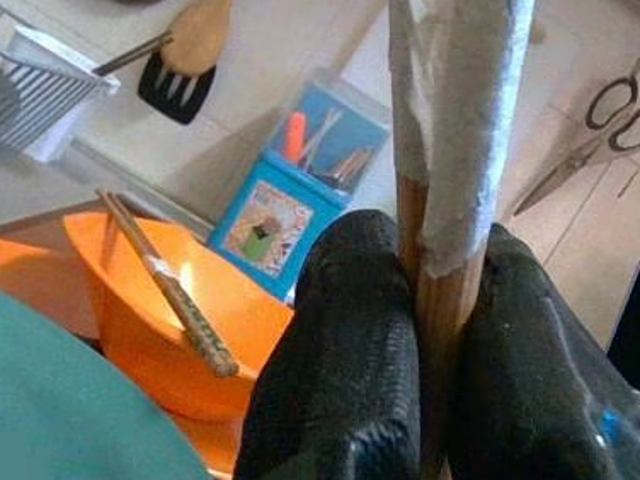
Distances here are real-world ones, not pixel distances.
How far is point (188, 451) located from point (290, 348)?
0.230 m

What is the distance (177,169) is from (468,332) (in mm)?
763

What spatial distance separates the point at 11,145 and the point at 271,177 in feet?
0.768

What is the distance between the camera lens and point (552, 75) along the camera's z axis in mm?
765

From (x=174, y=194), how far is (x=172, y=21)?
0.198m

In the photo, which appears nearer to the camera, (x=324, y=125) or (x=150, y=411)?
(x=150, y=411)

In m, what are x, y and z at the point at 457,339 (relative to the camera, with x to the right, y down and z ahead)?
(0.014, 0.010, 0.073)

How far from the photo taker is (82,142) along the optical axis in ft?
2.616

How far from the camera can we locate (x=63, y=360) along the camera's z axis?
303mm

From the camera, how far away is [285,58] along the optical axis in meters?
0.778

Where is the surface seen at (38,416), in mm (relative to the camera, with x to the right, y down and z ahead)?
(-108, 67, 276)

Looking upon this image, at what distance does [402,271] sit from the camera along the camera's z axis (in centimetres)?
7.4

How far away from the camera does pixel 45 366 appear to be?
11.65 inches

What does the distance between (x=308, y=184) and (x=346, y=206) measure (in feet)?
0.145

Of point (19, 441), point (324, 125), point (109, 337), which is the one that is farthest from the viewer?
point (324, 125)

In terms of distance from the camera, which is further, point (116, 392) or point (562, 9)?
point (562, 9)

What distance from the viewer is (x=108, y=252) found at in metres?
0.429

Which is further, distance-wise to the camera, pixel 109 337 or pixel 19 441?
pixel 109 337

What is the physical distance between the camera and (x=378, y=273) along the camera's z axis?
2.87 inches

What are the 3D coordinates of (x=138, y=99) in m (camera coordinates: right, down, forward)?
(-0.207, -0.161, 0.791)

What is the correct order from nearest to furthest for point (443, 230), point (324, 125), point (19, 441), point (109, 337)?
point (443, 230) → point (19, 441) → point (109, 337) → point (324, 125)

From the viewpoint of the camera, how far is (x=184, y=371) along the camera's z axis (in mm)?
337
